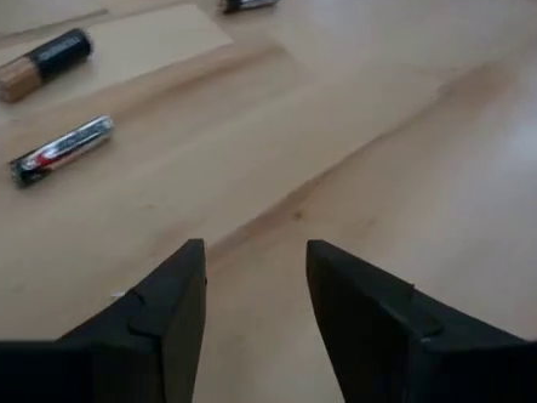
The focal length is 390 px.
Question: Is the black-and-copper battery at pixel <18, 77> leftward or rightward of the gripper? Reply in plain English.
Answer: left

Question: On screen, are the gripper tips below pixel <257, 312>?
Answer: No.

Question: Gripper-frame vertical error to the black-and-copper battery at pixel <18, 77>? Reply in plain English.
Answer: About 4.3 centimetres up.

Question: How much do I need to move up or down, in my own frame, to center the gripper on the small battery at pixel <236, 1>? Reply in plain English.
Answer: Target offset 8.0 centimetres up.

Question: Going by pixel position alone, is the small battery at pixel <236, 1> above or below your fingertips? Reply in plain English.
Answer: The small battery at pixel <236, 1> appears above the fingertips in the picture.

